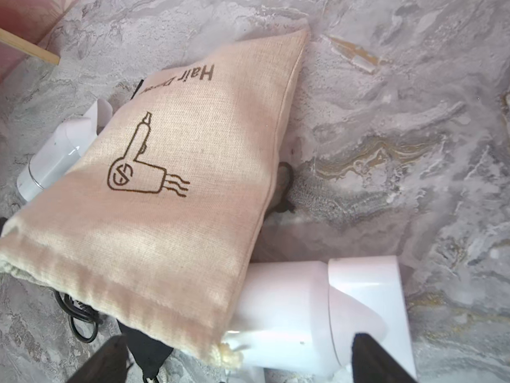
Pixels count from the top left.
In the left-right direction, how far is the white plastic hair dryer at [64, 149] from the fingers in mm?
left: 213mm
Give me the side offset to the beige cloth drawstring pouch at [146, 213], measured from the fingertips. Report lengths in mm.
left: 68mm
The white plastic hair dryer at [64, 149]: how far in front of the fingers, along the direction the hand points in mm?
266mm
Approach-axis distance from fingertips to the beige cloth drawstring pouch at [146, 213], please. Report lengths in mm.
118mm
